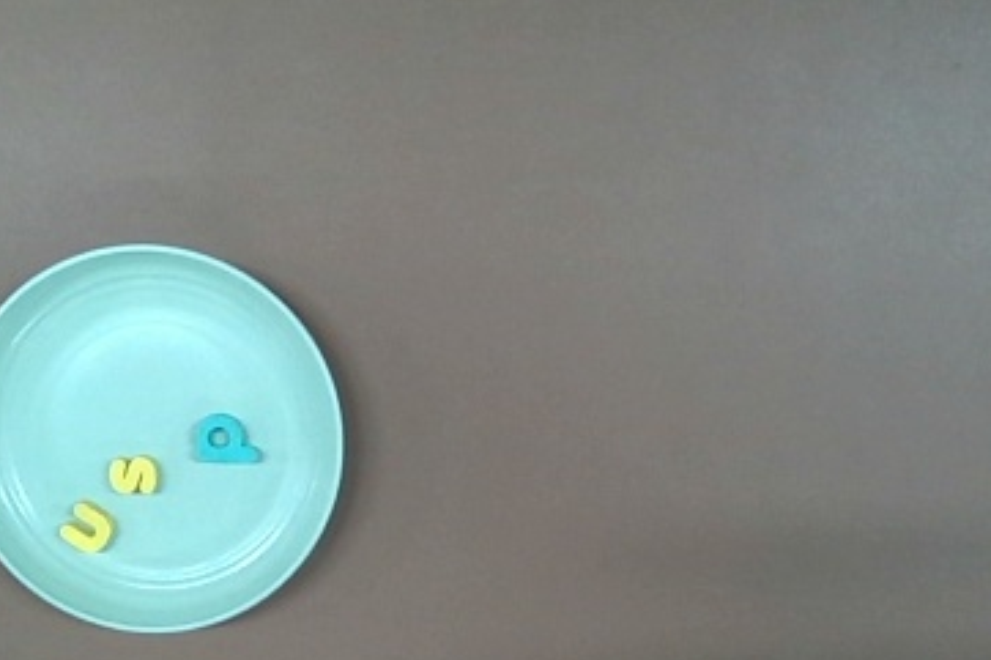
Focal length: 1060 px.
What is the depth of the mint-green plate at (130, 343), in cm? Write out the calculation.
Physical size: about 20.0 cm
Edges: (147, 245), (147, 631)
Size in the image = 631 - 245 = 386 px
Depth = focal length * physical size / size in the image = 1060 * 20.0 / 386 = 54.9 cm
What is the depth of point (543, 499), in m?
0.569
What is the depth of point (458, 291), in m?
0.550
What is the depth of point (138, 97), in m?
0.534
